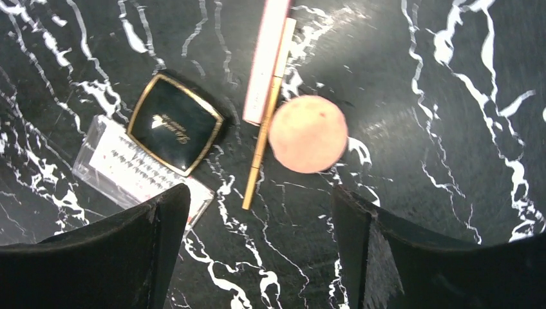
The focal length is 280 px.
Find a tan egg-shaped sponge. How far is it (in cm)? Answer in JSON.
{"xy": [308, 128], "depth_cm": 20.7}
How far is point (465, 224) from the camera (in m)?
0.22
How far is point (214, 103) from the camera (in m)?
0.22
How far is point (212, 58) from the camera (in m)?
0.21
